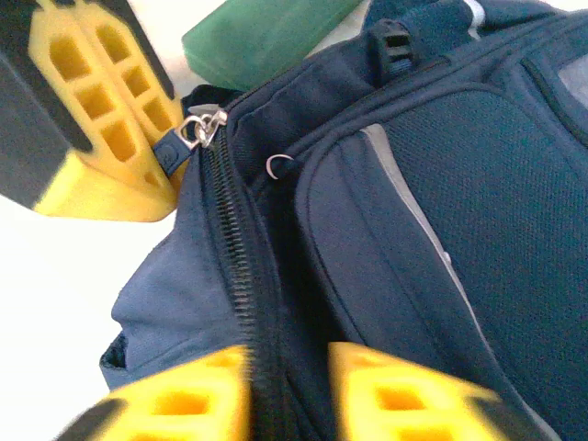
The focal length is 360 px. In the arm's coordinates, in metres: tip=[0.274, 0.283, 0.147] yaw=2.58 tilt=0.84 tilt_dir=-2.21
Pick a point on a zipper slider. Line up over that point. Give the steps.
Zipper slider: at (175, 147)
Spot straight below the gripper: (276, 367)
Gap right in the image ≈ -0.038 m
Gap up in the image ≈ 0.064 m
Image right, in the arm's axes = (cos(yaw), sin(yaw)) = (cos(2.58), sin(2.58)) = (-0.846, 0.533)
Image up, in the arm's axes = (-sin(yaw), cos(yaw)) = (-0.533, -0.846)
Move = gap right * image right + gap up * image up = -0.038 * (-0.846, 0.533) + 0.064 * (-0.533, -0.846) = (-0.002, -0.074) m
Target = tip + move = (0.274, 0.283) + (-0.002, -0.074) = (0.272, 0.209) m
Length of the move = sqrt((-0.002)^2 + (-0.074)^2) = 0.074 m
Lined up before the move (within 0.02 m)? 0.074 >= 0.02, so no
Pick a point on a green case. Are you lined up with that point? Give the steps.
Green case: at (250, 40)
Spot straight below the gripper: (276, 367)
Gap right in the image ≈ -0.024 m
Gap up in the image ≈ 0.226 m
Image right, in the arm's axes = (cos(yaw), sin(yaw)) = (cos(2.58), sin(2.58)) = (-0.846, 0.533)
Image up, in the arm's axes = (-sin(yaw), cos(yaw)) = (-0.533, -0.846)
Move = gap right * image right + gap up * image up = -0.024 * (-0.846, 0.533) + 0.226 * (-0.533, -0.846) = (-0.100, -0.204) m
Target = tip + move = (0.274, 0.283) + (-0.100, -0.204) = (0.174, 0.079) m
Length of the move = sqrt((-0.100)^2 + (-0.204)^2) = 0.227 m
Lined up (within 0.02 m)? 0.227 >= 0.02, so no
